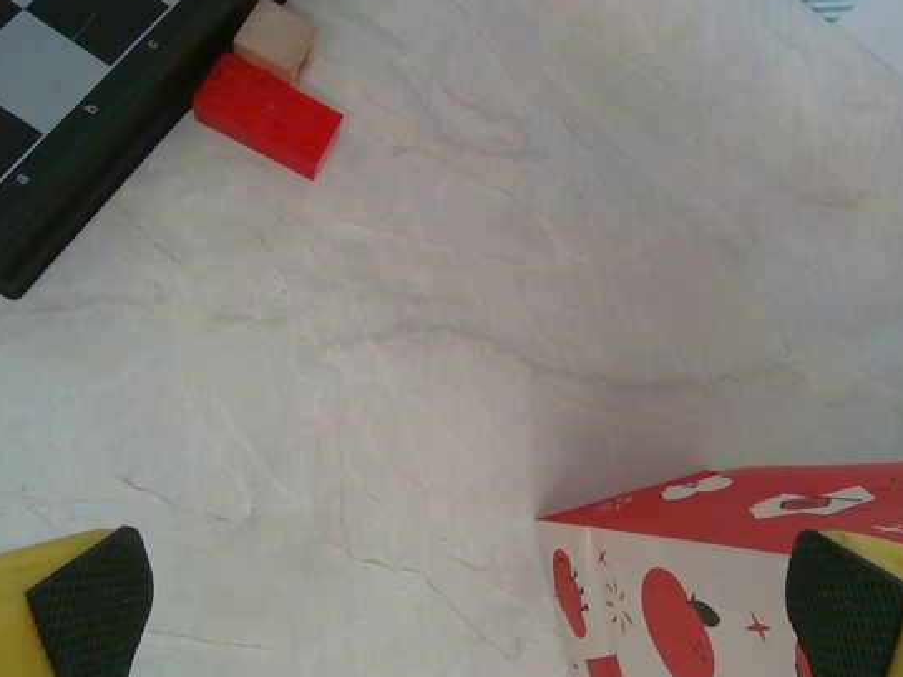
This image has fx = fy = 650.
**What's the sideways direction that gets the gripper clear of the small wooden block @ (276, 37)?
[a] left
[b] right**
[b] right

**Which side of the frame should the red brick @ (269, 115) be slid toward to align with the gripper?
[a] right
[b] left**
[a] right

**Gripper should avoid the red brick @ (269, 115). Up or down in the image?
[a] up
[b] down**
[b] down

